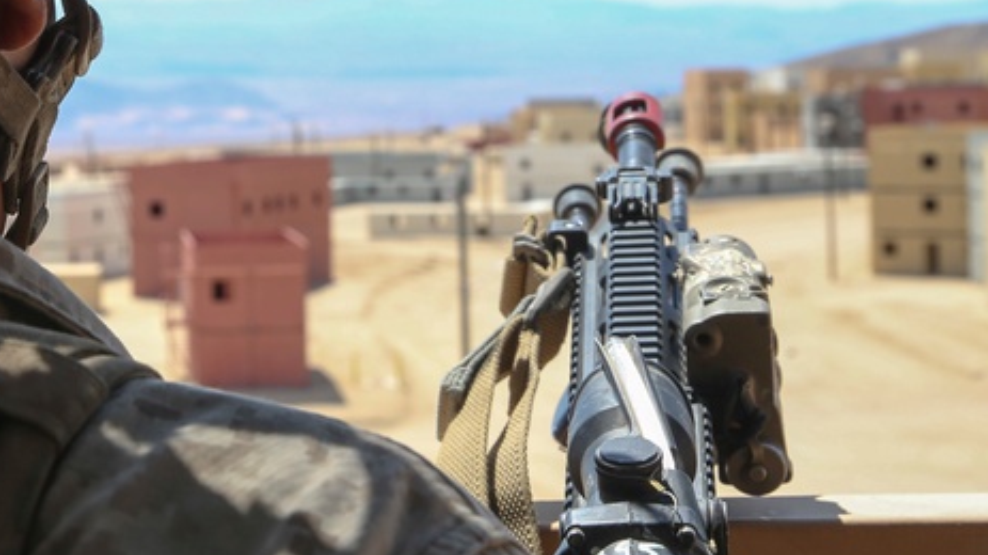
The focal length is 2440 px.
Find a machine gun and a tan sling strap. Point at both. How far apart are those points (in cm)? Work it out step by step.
Machine gun: at (634, 398), depth ~ 94.3 cm
Tan sling strap: at (521, 374), depth ~ 103.1 cm
Difference in the image plane ~ 3.4 cm
Depth difference = 103.1 - 94.3 = 8.8 cm
Total distance = sqrt(difference in the image plane**2 + depth difference**2) = sqrt(3.4**2 + 8.8**2) = 9.4 cm
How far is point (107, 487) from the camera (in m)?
0.484
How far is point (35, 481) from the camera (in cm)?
48.3
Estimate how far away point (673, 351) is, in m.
1.046
